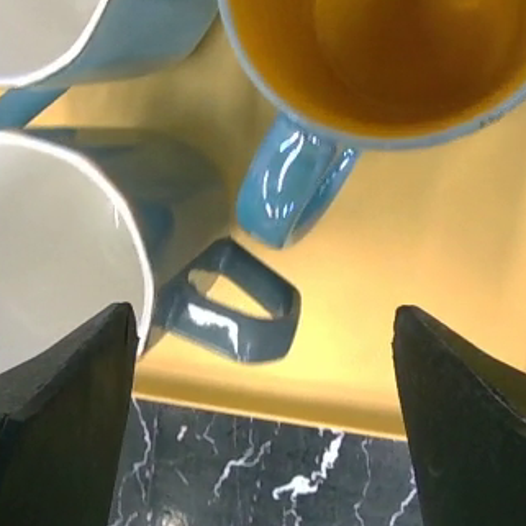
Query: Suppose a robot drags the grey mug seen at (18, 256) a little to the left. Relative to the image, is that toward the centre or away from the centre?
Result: away from the centre
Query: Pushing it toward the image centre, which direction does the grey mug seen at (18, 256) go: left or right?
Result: right
